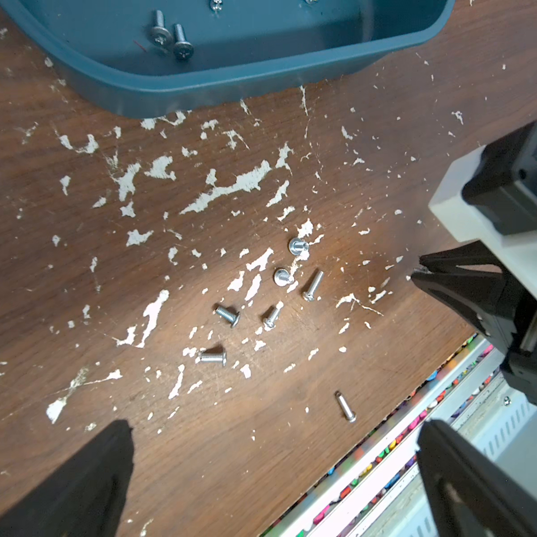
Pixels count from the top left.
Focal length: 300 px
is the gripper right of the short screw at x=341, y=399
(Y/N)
N.

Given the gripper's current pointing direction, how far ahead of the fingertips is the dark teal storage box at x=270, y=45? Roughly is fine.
Approximately 7 inches.

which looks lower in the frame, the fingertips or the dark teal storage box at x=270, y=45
The fingertips.

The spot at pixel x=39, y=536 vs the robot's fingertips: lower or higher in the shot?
Lower.

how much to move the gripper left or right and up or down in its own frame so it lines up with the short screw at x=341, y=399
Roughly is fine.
2 inches right / 4 inches down.

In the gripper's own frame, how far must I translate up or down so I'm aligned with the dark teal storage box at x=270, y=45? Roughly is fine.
5 inches up.

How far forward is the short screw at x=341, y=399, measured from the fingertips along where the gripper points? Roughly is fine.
4 inches.

